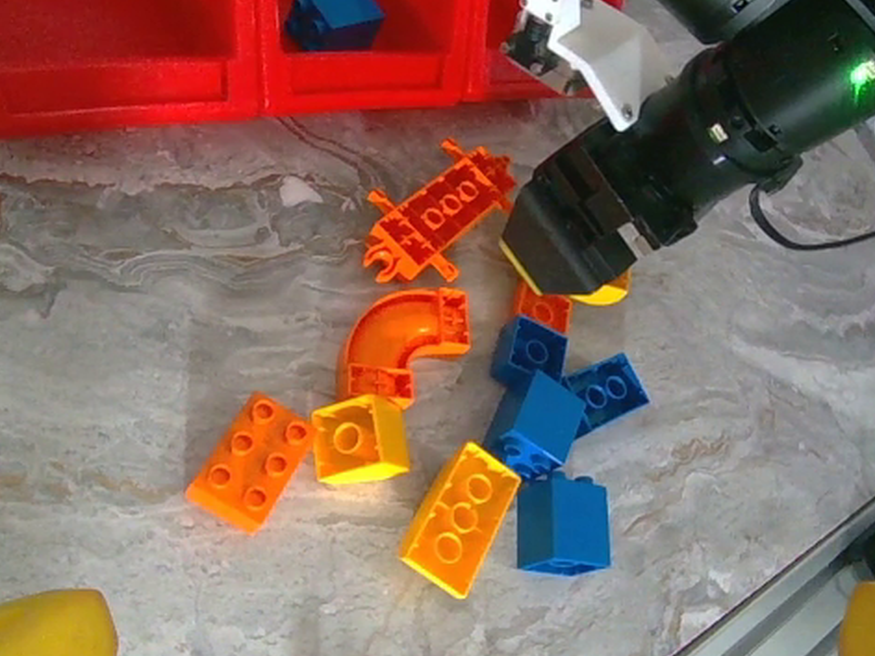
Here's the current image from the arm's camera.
Ignore everything else; how wide is the yellow lego located at x=460, y=516 (cm)? 3.7
What's the minimum gripper opening that fits around the orange brick located at x=266, y=441 (cm)? 3.0
Sanity check: how long is the orange brick located at x=266, y=441 really (cm)? 5.1
Along the viewing direction, how far away is the yellow lego located at x=460, y=516 (cm)? 32.6
depth of the orange brick located at x=266, y=441
Answer in cm. 29.6
